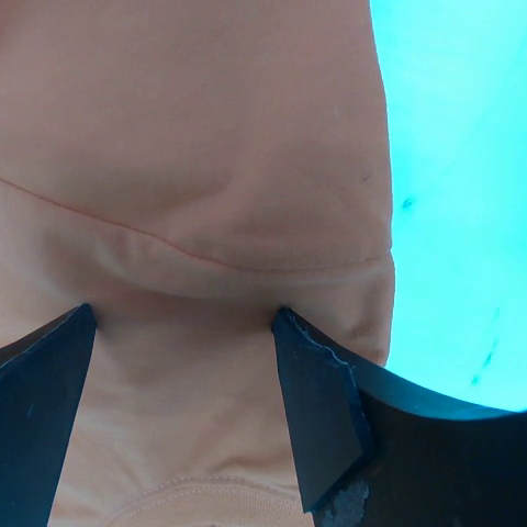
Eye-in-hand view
How far does the TCP still need to travel forward to reach the level of the cloth at (170, 165)? Report lengths in centimetres.

2.2 centimetres.

Relative to my fingertips, how far to the side is the cloth at (170, 165)? Report lengths in centimetres.

Left by 0.3 centimetres.

